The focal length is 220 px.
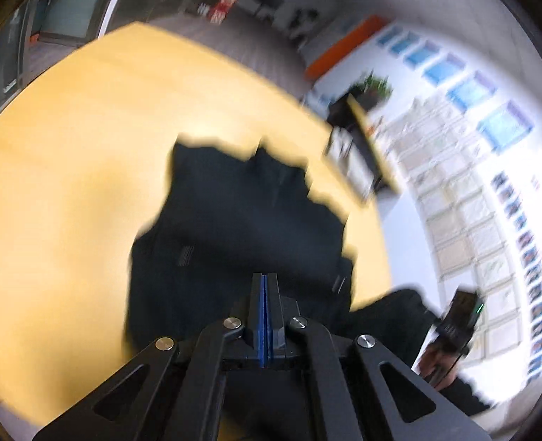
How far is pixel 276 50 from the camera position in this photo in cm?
442.3

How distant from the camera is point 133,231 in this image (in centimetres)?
26.9

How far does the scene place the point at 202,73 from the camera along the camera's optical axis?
1.777 feet

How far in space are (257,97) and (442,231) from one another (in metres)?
1.893

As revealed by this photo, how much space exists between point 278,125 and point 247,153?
0.241m

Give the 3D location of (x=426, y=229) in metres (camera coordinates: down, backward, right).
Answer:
(0.079, -1.674, 1.475)

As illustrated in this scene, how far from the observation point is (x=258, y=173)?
1.495 ft

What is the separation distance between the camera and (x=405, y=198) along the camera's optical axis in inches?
76.88

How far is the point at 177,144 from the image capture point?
0.375 metres

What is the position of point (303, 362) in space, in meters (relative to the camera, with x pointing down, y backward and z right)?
(0.048, -0.062, 0.011)

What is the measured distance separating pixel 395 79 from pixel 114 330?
3847mm

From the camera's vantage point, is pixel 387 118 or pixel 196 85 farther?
pixel 387 118

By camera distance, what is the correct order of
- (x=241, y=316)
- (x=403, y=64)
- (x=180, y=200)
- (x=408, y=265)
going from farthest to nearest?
(x=403, y=64), (x=408, y=265), (x=180, y=200), (x=241, y=316)

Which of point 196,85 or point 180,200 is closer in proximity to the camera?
point 180,200

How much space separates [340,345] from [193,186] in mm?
325

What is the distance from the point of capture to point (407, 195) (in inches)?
76.28

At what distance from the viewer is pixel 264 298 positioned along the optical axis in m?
0.095

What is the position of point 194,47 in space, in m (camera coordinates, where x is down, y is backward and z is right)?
(-0.664, -0.595, -0.285)

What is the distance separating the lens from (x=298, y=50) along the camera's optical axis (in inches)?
235.65

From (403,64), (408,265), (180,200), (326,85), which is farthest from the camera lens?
(326,85)

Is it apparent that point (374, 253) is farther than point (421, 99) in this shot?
No

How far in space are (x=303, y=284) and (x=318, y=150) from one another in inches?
22.47

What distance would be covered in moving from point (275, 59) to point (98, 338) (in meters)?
5.402
